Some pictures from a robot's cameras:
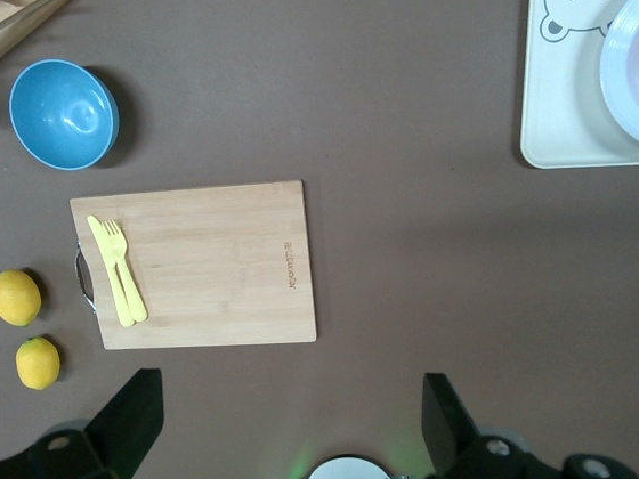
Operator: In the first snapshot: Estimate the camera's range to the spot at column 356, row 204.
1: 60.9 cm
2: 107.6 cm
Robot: 1
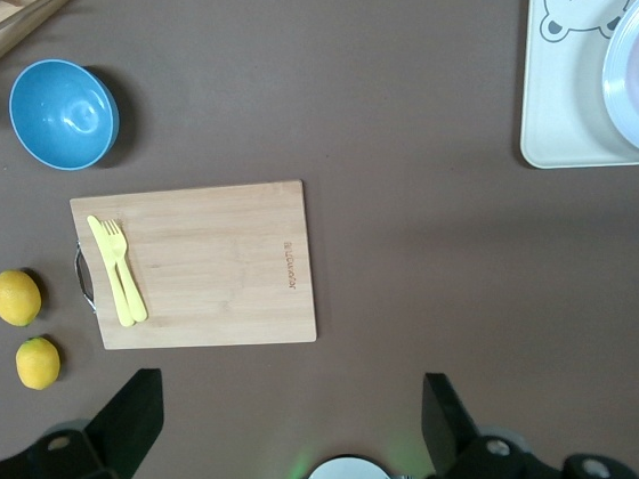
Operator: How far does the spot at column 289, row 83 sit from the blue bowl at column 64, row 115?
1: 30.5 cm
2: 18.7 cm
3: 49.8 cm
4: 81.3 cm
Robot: 1
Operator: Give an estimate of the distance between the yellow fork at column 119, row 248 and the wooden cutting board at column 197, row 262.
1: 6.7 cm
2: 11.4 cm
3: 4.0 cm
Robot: 2
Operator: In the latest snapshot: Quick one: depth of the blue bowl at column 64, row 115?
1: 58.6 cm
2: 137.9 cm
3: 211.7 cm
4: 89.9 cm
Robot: 1
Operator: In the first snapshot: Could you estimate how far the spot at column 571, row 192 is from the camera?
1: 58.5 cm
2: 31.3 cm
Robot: 1
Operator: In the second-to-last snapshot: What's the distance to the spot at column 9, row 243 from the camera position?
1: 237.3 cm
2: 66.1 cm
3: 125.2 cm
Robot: 2
